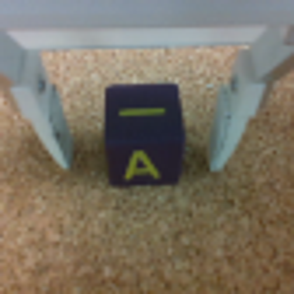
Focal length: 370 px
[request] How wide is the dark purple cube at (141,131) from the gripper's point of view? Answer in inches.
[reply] 1.3in
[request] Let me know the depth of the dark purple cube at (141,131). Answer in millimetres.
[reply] 160mm
